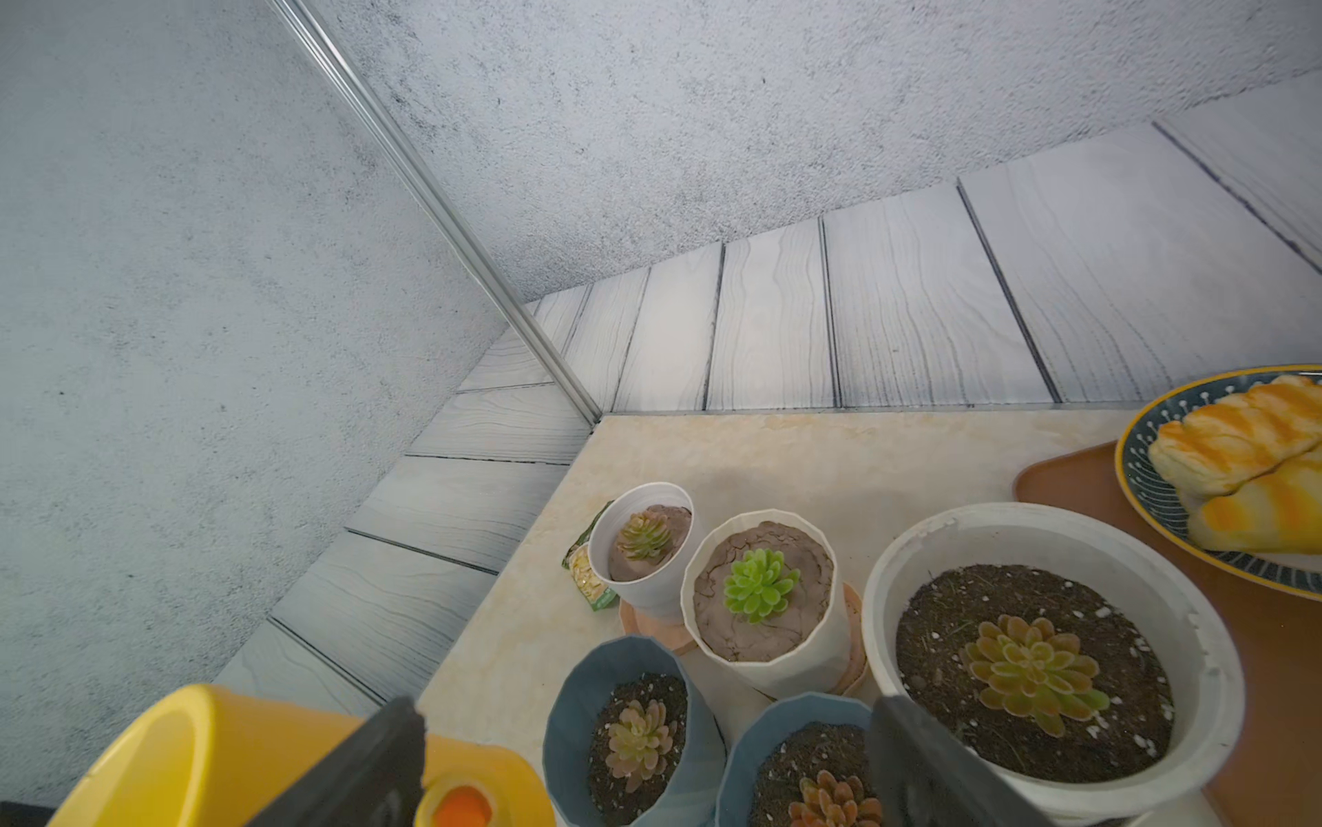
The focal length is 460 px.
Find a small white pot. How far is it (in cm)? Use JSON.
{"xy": [649, 593], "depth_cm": 47.7}
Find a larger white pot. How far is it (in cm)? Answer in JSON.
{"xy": [1048, 538], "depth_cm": 30.3}
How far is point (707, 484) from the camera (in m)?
0.67
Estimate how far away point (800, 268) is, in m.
0.56
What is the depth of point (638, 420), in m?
0.86
